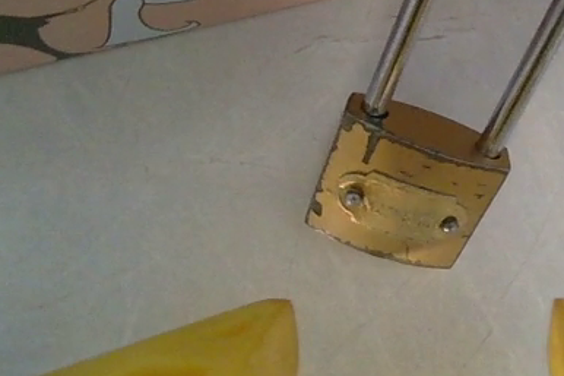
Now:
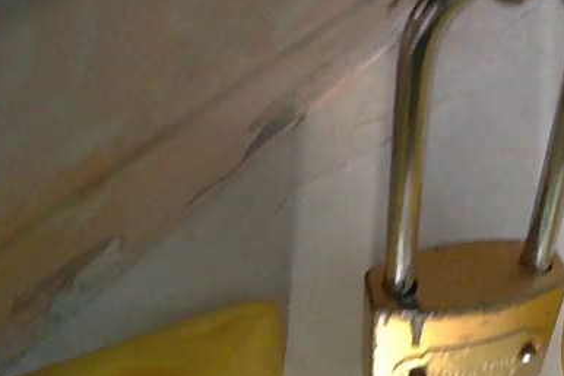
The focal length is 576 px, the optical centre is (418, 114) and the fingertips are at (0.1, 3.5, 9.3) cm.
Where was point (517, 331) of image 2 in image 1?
[449, 195]
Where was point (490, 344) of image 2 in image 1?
[423, 194]
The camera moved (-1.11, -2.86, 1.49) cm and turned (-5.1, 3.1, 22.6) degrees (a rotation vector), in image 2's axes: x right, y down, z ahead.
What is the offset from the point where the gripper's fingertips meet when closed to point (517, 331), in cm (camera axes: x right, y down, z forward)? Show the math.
Match in image 1: (449, 195)
Lens distortion: small
With the camera's turn undone = (449, 195) rotated by (5.1, -3.1, -22.6) degrees = (437, 133)
Shift in y = 133 - 331 = -198 px
Pixels from centre = 133 - 114 = 19 px
Depth = (focal length * move down - pixels from centre * move ahead) / shift = (576 * (-2.86) - 19 * 1.49) / (-198) = (-1647.36 - 28.31) / (-198) = -1675.67 / (-198) = 8.5 cm
Right of the camera = (x - centre x) * depth / focal length = (517 - 418) * 8.5 / 576 = 1.5 cm
Down from the camera = (y - centre y) * depth / focal length = (331 - 114) * 8.5 / 576 = 3.2 cm
Offset = (right, down, depth) - fingertips = (1.5, 3.2, 8.5) - (0.1, 3.5, 9.3) = (1.4, -0.3, -0.8) cm
Would closing now pinch that exact spot? yes
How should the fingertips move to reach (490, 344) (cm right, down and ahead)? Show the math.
Match in image 1: (423, 194)
Lens distortion: small
With the camera's turn undone = (423, 194) rotated by (5.1, -3.1, -22.6) degrees = (413, 142)
Shift in y = 142 - 344 = -202 px
Pixels from centre = 142 - 114 = 28 px
Depth = (focal length * move down - pixels from centre * move ahead) / shift = (576 * (-2.86) - 28 * 1.49) / (-202) = (-1647.36 - 41.72) / (-202) = -1689.08 / (-202) = 8.4 cm
Right of the camera = (x - centre x) * depth / focal length = (490 - 418) * 8.4 / 576 = 1.1 cm
Down from the camera = (y - centre y) * depth / focal length = (344 - 114) * 8.4 / 576 = 3.4 cm
Offset = (right, down, depth) - fingertips = (1.1, 3.4, 8.4) - (0.1, 3.5, 9.3) = (1.0, -0.1, -0.9) cm
Would closing now pinch that exact spot? yes
